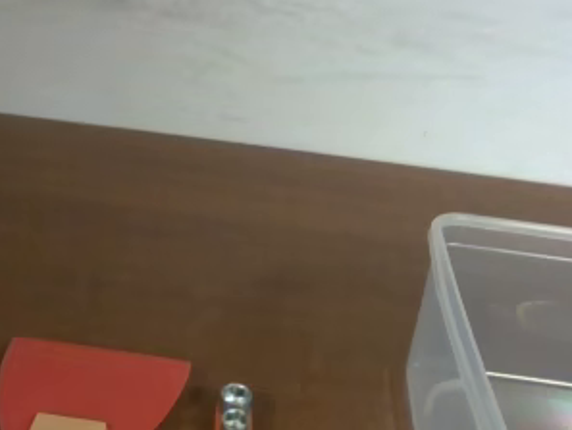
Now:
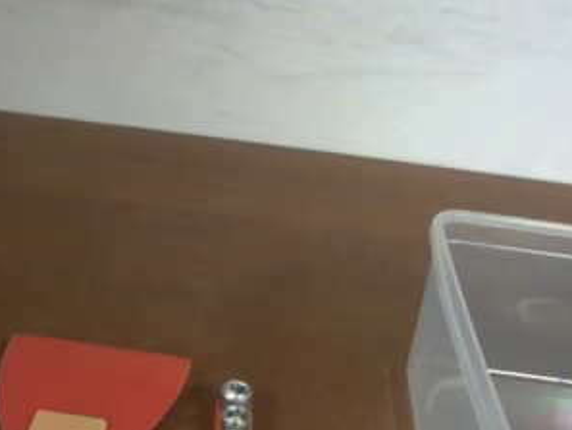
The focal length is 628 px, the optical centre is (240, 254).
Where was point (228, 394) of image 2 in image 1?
[227, 397]
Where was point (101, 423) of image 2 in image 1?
[100, 426]
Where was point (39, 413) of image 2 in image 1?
[39, 416]
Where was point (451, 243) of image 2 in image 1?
[450, 247]
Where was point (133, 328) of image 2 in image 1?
[133, 331]
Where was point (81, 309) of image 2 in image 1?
[81, 312]
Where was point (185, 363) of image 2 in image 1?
[185, 366]
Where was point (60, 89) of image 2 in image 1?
[60, 92]
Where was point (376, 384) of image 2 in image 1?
[375, 387]
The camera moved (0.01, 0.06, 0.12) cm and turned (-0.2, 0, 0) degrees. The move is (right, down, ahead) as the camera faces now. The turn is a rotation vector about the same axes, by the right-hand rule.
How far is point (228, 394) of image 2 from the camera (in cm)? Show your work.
In image 1: (227, 397)
Lens distortion: small
Without the rotation = (227, 397) rotated by (0.2, 0, 0) degrees = (227, 395)
Parallax in x = 227 − 228 = -1 px, too small to triangulate
Estimated depth ≈ 31.0 cm
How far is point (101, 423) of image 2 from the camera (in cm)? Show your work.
In image 1: (100, 426)
Lens distortion: small
Without the rotation = (100, 426) rotated by (0.2, 0, 0) degrees = (100, 424)
Parallax in x = 100 − 101 = -1 px, too small to triangulate
Estimated depth ≈ 29.0 cm
